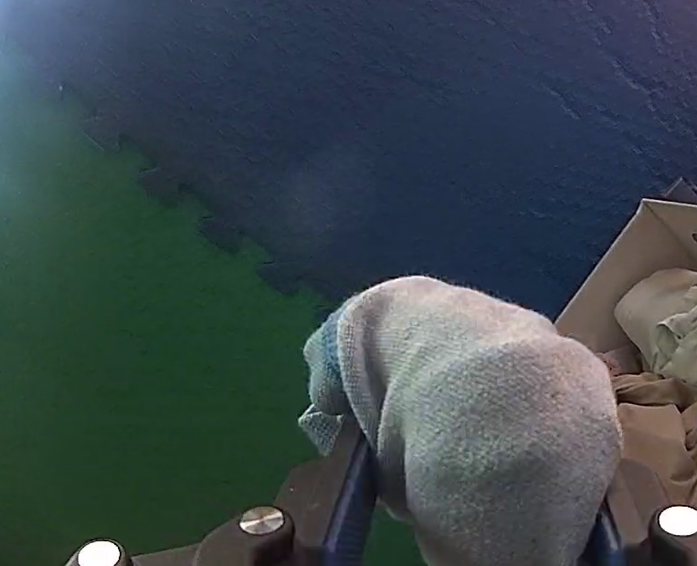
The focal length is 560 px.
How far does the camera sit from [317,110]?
1.809 ft

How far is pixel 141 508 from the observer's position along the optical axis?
560 mm

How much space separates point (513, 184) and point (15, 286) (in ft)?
1.813

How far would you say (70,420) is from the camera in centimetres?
52.7

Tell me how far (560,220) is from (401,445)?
0.610 metres

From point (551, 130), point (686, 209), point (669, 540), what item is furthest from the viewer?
point (551, 130)

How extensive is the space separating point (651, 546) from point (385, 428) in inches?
1.89

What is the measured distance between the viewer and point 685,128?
672mm

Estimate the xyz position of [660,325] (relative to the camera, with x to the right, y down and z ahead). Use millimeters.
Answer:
(220, 32, 356)

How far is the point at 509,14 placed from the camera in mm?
598

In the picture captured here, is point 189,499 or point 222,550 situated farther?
point 189,499

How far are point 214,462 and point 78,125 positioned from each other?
364 mm

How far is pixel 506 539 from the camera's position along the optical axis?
0.252 ft

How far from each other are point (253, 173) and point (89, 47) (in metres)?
0.209

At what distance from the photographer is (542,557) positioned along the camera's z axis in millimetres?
75

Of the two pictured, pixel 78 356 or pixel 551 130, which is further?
pixel 551 130

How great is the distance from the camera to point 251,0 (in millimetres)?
503

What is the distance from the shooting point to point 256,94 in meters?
0.526

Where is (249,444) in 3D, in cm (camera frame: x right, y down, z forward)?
(-11.1, 17.1, 58.4)

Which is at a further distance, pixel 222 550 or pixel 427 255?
pixel 427 255

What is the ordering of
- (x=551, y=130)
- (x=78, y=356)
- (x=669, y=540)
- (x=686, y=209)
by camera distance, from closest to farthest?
(x=669, y=540)
(x=686, y=209)
(x=78, y=356)
(x=551, y=130)

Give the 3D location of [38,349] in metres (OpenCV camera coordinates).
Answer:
(-0.316, 0.067, 0.504)

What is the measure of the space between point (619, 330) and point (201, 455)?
17.38 inches
